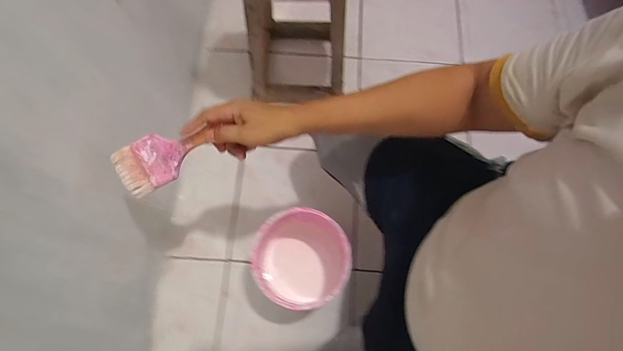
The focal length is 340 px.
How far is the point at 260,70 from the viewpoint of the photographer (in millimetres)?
850

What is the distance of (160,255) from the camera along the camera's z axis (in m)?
0.822

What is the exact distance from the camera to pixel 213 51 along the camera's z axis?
3.330 ft

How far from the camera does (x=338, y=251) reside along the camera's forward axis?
0.769 m

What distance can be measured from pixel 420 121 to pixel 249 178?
542 mm

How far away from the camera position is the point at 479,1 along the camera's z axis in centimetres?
113.2

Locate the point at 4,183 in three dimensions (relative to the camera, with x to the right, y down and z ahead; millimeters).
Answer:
(-350, 10, 391)

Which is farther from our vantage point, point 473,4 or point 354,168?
point 473,4

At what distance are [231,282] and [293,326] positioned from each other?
0.179 m

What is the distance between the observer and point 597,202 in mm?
233

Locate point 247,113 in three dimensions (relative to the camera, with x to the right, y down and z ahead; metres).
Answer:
(-0.082, -0.079, 0.442)

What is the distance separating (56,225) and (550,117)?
60.5 cm

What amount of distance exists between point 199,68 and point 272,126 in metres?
0.644

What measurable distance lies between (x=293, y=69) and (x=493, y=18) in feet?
2.264

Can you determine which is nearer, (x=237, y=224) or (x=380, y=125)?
(x=380, y=125)

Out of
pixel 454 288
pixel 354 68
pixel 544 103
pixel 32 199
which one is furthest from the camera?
pixel 354 68

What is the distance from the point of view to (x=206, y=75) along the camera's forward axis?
984 millimetres

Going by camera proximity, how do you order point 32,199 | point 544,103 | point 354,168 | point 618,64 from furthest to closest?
point 354,168 → point 32,199 → point 544,103 → point 618,64

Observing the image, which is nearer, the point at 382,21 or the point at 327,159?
the point at 327,159

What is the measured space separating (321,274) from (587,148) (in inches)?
26.18

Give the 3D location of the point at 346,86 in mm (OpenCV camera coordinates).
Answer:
(108, -272, 1056)

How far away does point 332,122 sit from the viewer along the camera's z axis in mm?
446

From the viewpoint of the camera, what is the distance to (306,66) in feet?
3.406
